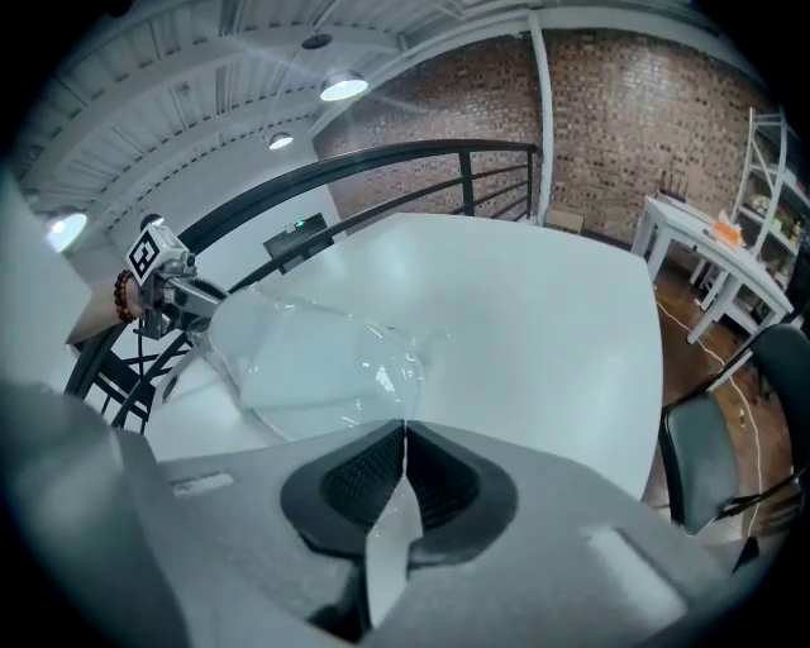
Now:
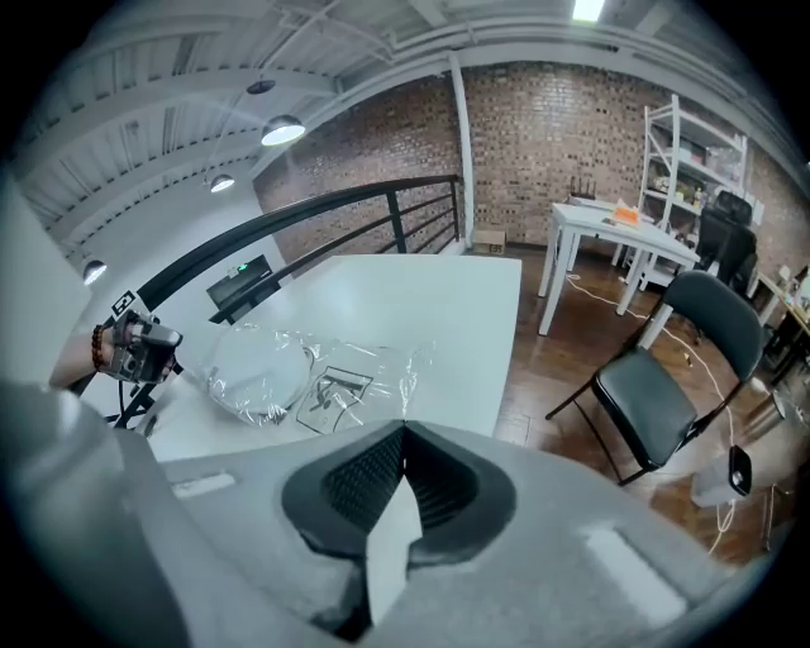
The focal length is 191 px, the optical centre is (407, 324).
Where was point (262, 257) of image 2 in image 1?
[319, 215]
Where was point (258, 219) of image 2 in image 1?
[309, 167]
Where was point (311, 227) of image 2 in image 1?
[371, 188]
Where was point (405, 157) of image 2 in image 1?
[477, 120]
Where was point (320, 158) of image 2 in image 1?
[383, 117]
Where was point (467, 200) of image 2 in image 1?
[544, 175]
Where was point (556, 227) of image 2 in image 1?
[648, 225]
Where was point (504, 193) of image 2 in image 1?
[586, 173]
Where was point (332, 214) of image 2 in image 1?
[393, 175]
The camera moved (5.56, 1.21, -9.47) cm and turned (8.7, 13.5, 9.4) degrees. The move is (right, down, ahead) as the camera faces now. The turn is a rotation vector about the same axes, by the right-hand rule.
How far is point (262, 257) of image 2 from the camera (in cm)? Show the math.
In image 1: (319, 215)
Lens distortion: too large to triangulate
Depth by eye ≈ 426.2 cm
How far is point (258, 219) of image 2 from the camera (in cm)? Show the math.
In image 1: (309, 167)
Lens distortion: too large to triangulate
Depth by eye ≈ 52.2 cm
